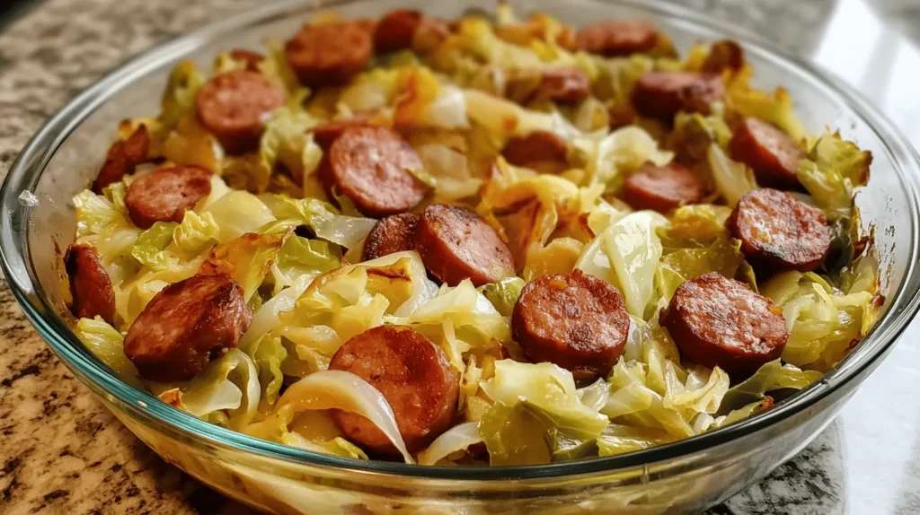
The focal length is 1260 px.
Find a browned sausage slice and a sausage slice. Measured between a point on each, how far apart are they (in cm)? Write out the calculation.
Browned sausage slice: pixel (399, 386), depth: about 32.7 cm
Sausage slice: pixel (187, 327), depth: about 33.2 cm
Difference across the image: about 5.8 cm
Depth difference = 33.2 - 32.7 = 0.5 cm
Total distance = sqrt(difference across the image^2 + depth difference^2) = sqrt(5.8^2 + 0.5^2) = 5.8 cm
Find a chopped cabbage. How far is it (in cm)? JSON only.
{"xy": [344, 399], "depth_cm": 32.1}
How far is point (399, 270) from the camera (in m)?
0.355
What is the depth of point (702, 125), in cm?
45.0
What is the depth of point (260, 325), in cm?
35.1
